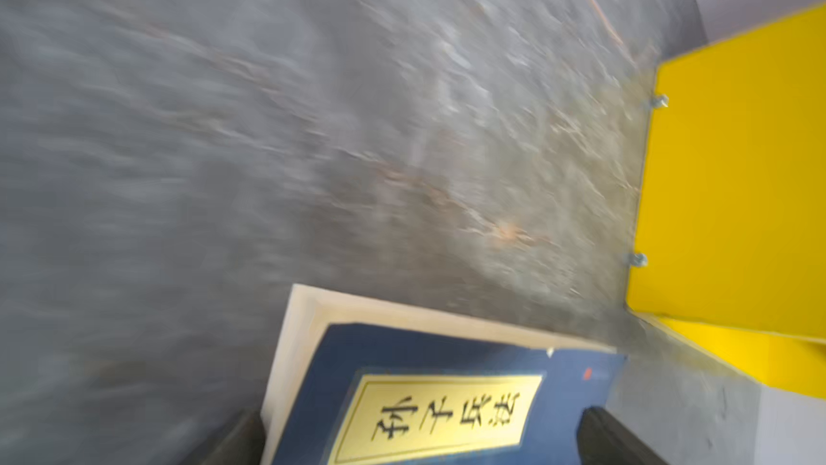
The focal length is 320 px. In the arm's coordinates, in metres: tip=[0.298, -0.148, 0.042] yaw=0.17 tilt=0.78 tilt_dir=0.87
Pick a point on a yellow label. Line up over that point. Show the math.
Yellow label: pixel (412, 416)
Going straight down, the gripper lands at: (397, 421)
Error right in the image ≈ 0.006 m
Error up in the image ≈ 0.000 m
Image right, in the arm's axes = (cos(yaw), sin(yaw)) = (cos(0.17), sin(0.17)) = (0.986, 0.169)
Image up, in the arm's axes = (-sin(yaw), cos(yaw)) = (-0.169, 0.986)
Move = error right × image right + error up × image up = 0.006 × (0.986, 0.169) + 0.000 × (-0.169, 0.986) = (0.006, 0.001) m
Goal = tip + move = (0.298, -0.148) + (0.006, 0.001) = (0.304, -0.147) m
Length of the move = √(0.006² + 0.001²) = 0.006 m
Lined up before moving (within 0.02 m)? 0.006 < 0.02, so yes
